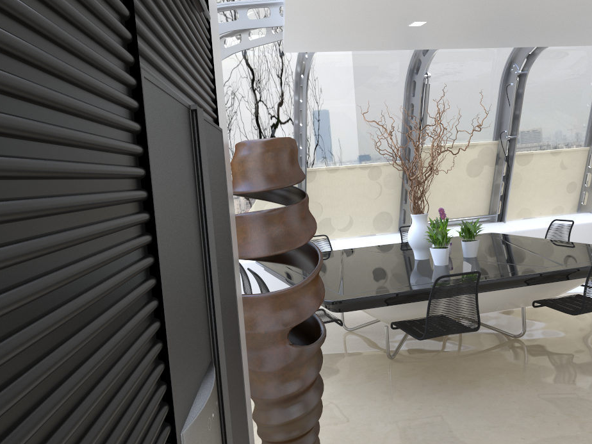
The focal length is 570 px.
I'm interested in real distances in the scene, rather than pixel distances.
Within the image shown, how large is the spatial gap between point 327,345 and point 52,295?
5.16 m

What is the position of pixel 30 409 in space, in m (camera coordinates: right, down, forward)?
(-0.19, 0.14, 0.41)

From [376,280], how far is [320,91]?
349 centimetres

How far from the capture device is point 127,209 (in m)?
0.71

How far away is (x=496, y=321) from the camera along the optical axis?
231 inches

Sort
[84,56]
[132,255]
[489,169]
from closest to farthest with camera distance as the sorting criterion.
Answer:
[84,56] < [132,255] < [489,169]

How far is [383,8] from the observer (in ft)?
14.8

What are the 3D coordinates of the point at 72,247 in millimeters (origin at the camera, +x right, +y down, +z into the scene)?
(-206, 24, 518)

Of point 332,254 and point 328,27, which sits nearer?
point 328,27

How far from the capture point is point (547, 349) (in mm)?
4889

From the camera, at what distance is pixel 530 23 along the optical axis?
214 inches

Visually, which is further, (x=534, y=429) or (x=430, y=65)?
(x=430, y=65)

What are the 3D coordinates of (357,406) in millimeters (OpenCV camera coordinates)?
(432, 1292, 3980)

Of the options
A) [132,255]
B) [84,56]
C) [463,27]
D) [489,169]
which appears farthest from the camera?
[489,169]

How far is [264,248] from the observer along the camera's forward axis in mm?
2665

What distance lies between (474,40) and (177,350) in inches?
230

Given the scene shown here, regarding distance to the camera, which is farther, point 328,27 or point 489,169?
point 489,169

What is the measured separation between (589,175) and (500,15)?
492cm

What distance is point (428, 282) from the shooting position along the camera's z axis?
4.33 meters

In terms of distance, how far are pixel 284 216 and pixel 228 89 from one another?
4.59 meters

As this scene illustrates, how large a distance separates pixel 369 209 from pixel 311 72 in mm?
2093

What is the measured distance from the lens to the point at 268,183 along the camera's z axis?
8.79 feet

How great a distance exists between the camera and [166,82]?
1.04 meters
